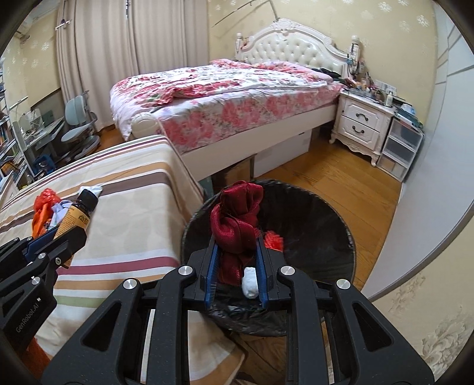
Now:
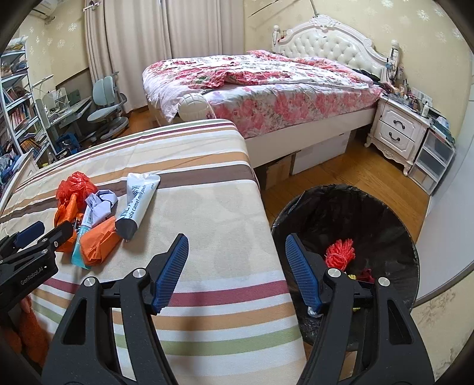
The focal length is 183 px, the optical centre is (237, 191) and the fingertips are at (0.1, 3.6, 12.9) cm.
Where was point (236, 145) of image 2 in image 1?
[160, 157]
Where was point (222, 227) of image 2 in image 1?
[134, 219]
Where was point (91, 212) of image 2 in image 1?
[56, 216]
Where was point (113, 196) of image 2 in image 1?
[70, 204]
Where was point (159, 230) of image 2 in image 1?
[97, 225]
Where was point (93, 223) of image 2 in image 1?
[56, 224]
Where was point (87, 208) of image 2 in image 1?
[54, 215]
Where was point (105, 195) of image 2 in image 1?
[65, 204]
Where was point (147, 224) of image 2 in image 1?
[91, 221]
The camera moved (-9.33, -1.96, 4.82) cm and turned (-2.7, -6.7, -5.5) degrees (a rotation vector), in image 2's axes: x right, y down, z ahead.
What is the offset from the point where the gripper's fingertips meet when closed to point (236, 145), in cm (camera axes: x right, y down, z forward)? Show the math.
In image 1: (160, 157)
Lens distortion: too large to triangulate
Estimated depth ≈ 27.1 cm
Right of the camera = (x − centre x) × depth / focal length = (236 − 237) × 27.1 / 183 = -0.1 cm
Down from the camera = (y − centre y) × depth / focal length = (145 − 191) × 27.1 / 183 = -6.8 cm
Offset = (right, down, depth) − fingertips = (-0.1, -6.8, 27.1) − (0.1, 3.6, 12.9) = (-0.2, -10.4, 14.2) cm
Between the fingers? no
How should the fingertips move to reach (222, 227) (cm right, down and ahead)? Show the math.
In image 1: (134, 219)
Lens distortion: too large to triangulate
Estimated depth ≈ 16.9 cm
Right of the camera = (x − centre x) × depth / focal length = (222 − 237) × 16.9 / 183 = -1.4 cm
Down from the camera = (y − centre y) × depth / focal length = (227 − 191) × 16.9 / 183 = 3.3 cm
Offset = (right, down, depth) − fingertips = (-1.4, 3.3, 16.9) − (0.1, 3.6, 12.9) = (-1.5, -0.3, 4.0) cm
Between the fingers? no
